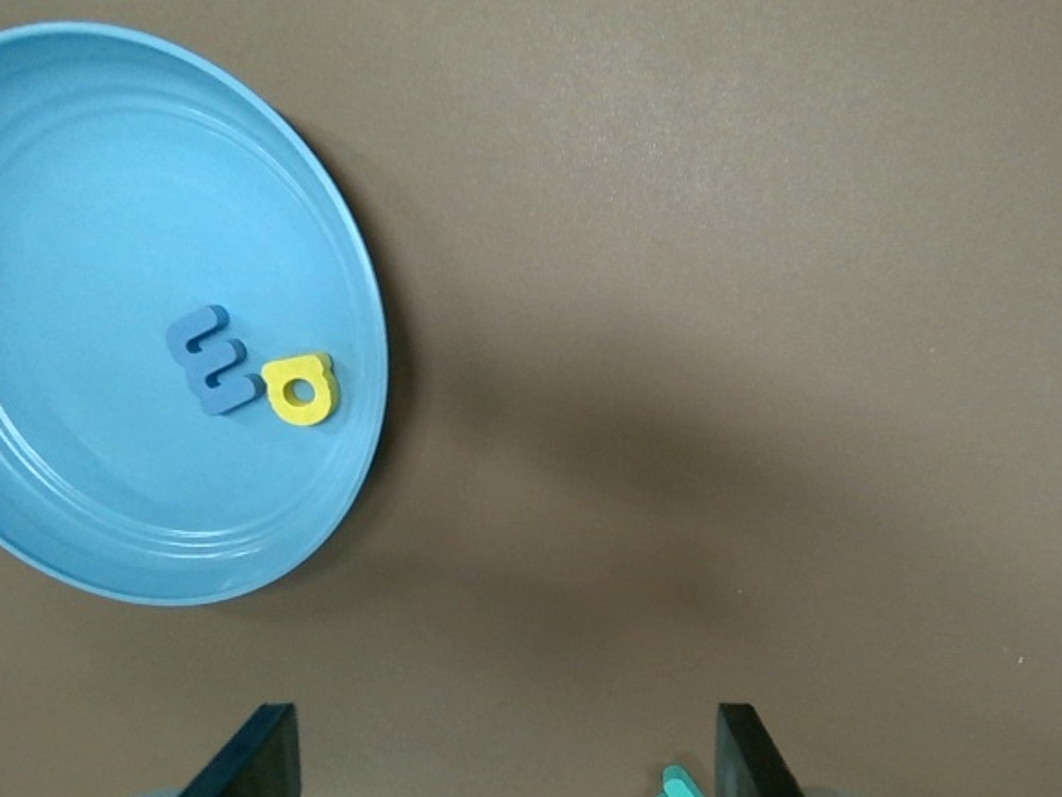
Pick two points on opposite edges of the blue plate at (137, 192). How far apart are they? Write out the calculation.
True size ≈ 19.1 cm
Edge pixels: (173, 45), (173, 604)
Size in pixels = 604 - 45 = 559 px
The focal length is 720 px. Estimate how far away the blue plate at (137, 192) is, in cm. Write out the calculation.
Depth = focal length · true size / size in pixels = 720 · 19.1 / 559 = 24.6 cm
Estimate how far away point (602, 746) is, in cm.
29.3
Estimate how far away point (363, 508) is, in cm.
27.7
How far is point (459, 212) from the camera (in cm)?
24.3
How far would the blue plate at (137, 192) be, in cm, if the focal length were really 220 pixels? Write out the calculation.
Depth = focal length · true size / size in pixels = 220 · 19.1 / 559 = 7.5 cm
